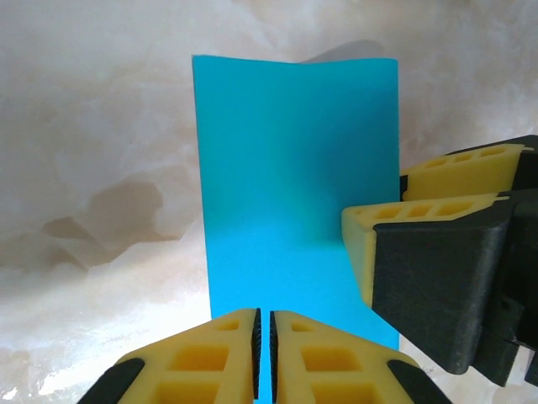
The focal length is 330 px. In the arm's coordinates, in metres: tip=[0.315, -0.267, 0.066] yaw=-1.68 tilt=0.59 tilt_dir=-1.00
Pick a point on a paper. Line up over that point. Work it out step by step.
Paper: pixel (298, 139)
Spot straight below the gripper: (209, 275)
Offset right in the picture ≈ 0.040 m
Offset up in the picture ≈ 0.058 m
Picture right, in the arm's axes = (cos(yaw), sin(yaw)) = (cos(-1.68), sin(-1.68)) = (-0.109, -0.994)
Picture up, in the arm's axes = (-sin(yaw), cos(yaw)) = (0.994, -0.109)
Move = offset right × picture right + offset up × picture up = 0.040 × (-0.109, -0.994) + 0.058 × (0.994, -0.109) = (0.053, -0.046) m
Goal = tip + move = (0.315, -0.267) + (0.053, -0.046) = (0.368, -0.313) m
Length of the move = √(0.053² + (-0.046)²) = 0.070 m
Lined up before the move (within 0.02 m)? 0.070 ≥ 0.02, so no
